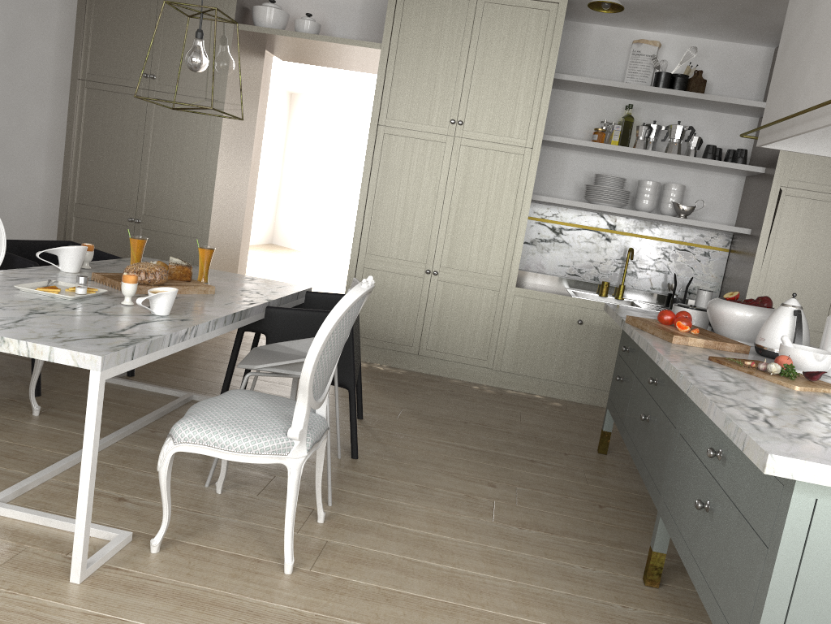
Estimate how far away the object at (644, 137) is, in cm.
444.7
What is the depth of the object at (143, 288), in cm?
273.2
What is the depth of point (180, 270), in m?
2.781
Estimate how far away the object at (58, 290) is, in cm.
235.5
